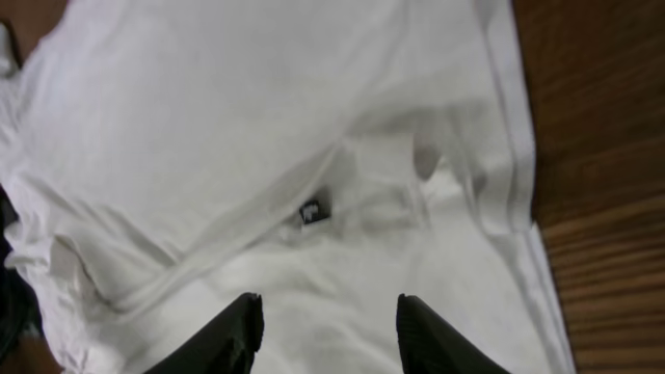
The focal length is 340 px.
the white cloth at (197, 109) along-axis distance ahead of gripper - 15 centimeters
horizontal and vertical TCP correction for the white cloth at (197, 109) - Left by 9 centimeters, up by 3 centimeters
